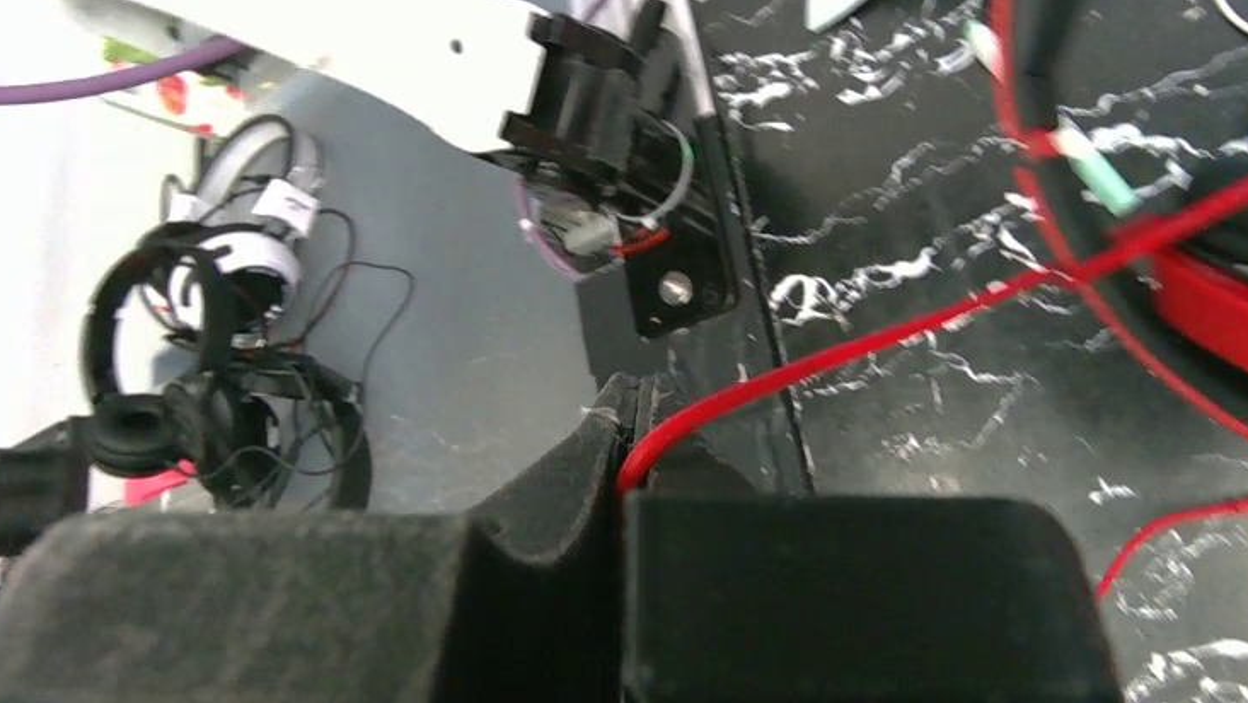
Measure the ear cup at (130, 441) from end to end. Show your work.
Real span ≈ 6.7 cm
Endpoints: (110, 397), (145, 475)
Span in the image = √((145 − 110)² + (475 − 397)²) = 85 px
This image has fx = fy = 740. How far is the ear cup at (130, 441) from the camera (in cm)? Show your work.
Depth = focal length × real span / span in the image = 740 × 6.7 / 85 = 58.3 cm
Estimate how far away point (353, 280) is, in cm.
62.7
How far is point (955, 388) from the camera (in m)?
0.358
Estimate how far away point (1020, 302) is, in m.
0.349
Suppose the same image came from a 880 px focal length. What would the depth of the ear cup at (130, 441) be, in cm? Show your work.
Depth = focal length × real span / span in the image = 880 × 6.7 / 85 = 69.4 cm
